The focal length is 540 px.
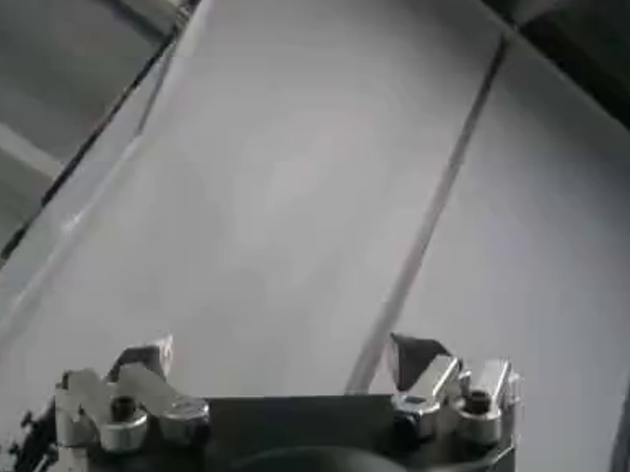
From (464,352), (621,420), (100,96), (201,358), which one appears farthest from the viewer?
(621,420)

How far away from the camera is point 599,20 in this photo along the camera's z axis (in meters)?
2.426

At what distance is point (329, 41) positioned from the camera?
2106mm

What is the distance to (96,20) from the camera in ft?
3.852

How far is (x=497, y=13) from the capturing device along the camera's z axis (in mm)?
2540

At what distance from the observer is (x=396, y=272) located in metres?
2.007

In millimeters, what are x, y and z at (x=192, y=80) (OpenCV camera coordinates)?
(-415, -525, 1794)

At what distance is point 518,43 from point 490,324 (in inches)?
51.96

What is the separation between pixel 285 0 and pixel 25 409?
5.436 feet

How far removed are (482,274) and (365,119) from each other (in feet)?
2.485

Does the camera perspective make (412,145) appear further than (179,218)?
Yes

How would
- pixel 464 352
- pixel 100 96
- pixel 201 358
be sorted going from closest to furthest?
pixel 100 96, pixel 201 358, pixel 464 352

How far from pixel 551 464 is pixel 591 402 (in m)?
0.327

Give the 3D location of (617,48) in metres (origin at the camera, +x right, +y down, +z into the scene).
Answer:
(1.336, -0.833, 2.492)

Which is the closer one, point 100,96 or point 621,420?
point 100,96

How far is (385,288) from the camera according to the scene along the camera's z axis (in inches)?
77.69

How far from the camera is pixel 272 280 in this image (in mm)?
1783

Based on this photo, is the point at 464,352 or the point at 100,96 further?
the point at 464,352

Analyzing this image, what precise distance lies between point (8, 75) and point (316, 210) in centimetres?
104.4

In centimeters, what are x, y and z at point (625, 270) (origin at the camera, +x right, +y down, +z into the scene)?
(137.5, 15.6, 250.5)

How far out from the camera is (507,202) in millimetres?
2303

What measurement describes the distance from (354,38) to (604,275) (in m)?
1.486

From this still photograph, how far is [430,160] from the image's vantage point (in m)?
2.185
